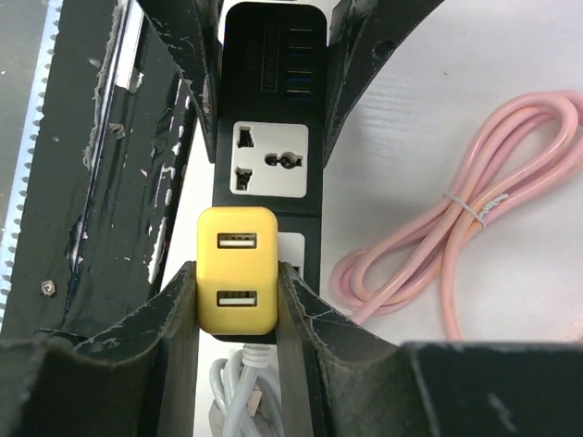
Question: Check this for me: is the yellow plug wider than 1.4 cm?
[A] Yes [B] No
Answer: A

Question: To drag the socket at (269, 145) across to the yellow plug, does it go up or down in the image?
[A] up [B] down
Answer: B

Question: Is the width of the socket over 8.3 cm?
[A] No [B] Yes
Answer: A

